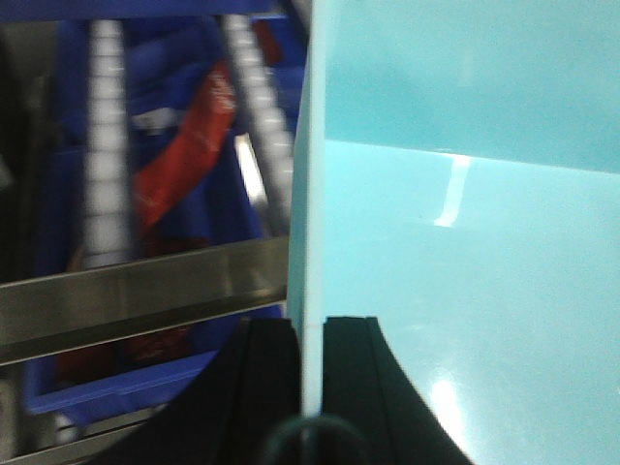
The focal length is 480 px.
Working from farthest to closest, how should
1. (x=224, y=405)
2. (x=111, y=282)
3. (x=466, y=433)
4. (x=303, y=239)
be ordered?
(x=111, y=282)
(x=466, y=433)
(x=303, y=239)
(x=224, y=405)

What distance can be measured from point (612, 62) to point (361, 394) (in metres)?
0.204

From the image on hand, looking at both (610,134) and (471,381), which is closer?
(471,381)

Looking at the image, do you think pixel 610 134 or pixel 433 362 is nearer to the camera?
pixel 433 362

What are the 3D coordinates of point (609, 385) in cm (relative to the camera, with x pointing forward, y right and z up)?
(20.7, 13.4, -7.5)

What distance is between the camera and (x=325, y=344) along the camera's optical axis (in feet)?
0.309

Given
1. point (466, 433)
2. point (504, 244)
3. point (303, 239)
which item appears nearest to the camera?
point (303, 239)

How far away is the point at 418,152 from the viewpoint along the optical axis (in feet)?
0.800

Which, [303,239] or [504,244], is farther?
[504,244]

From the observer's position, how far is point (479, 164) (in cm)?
24.6

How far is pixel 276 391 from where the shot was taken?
83 millimetres

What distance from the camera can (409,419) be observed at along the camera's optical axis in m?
0.075

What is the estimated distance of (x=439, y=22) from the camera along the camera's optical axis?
19.6 cm

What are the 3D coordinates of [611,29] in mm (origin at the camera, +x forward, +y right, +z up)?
(197, 128, 74)

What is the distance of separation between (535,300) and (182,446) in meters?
0.194

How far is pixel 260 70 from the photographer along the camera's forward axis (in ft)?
1.923

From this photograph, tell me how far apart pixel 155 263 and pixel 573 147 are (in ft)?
0.881

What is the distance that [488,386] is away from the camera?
19.8cm

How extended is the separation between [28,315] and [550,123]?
345 mm

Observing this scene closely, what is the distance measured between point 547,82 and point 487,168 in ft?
0.159

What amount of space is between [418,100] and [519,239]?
0.082 meters

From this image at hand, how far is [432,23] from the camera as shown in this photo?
196 millimetres

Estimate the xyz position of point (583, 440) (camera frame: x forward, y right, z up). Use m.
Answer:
(0.194, 0.115, -0.093)
